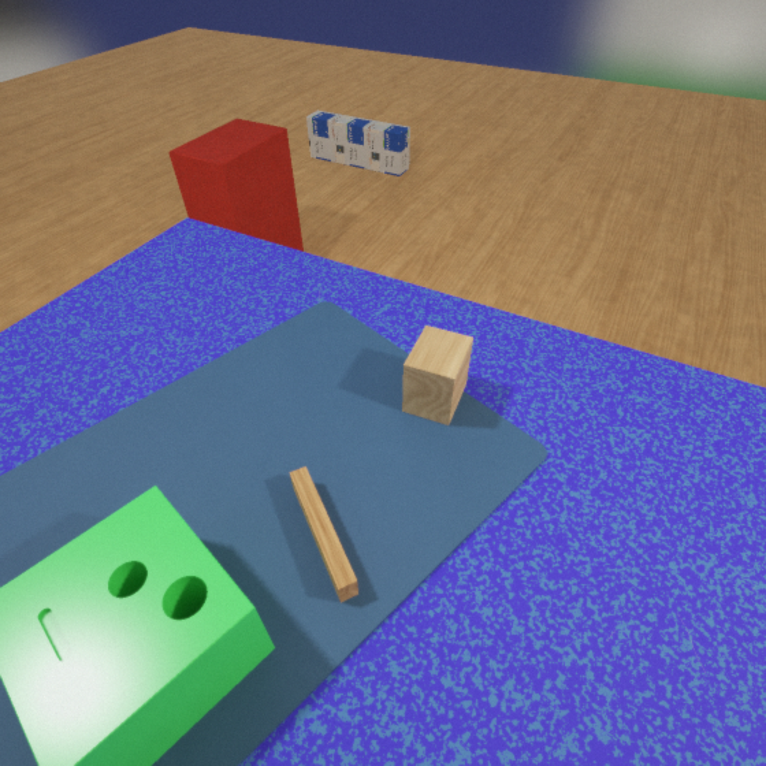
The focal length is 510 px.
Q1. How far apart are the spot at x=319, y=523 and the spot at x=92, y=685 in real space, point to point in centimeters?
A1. ~14.0 cm

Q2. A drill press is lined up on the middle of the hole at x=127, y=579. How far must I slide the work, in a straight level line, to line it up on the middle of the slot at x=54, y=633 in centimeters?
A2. ~3.7 cm

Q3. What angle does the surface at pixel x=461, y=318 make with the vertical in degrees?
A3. ~90°

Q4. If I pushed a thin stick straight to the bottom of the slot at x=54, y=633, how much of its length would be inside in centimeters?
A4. ~0.3 cm

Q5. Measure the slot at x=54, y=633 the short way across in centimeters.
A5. ~0.6 cm

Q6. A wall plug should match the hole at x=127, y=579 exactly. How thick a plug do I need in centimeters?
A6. ~1.9 cm

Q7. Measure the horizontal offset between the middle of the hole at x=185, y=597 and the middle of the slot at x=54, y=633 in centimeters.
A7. ~6.0 cm

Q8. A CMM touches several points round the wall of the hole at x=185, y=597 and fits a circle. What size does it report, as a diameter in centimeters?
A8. ~2.2 cm

